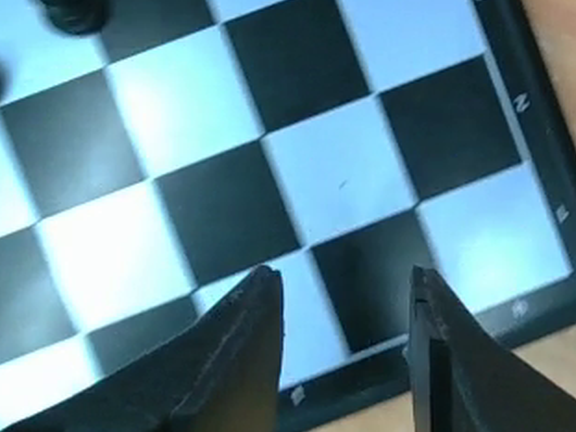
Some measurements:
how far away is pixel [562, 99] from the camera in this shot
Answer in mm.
221 mm

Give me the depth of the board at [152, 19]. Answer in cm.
21.0 cm

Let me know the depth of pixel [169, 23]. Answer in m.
0.210 m

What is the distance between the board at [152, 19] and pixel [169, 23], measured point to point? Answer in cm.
0.4 cm

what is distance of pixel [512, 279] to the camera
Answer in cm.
20.9 cm

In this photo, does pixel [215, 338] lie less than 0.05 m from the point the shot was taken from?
No

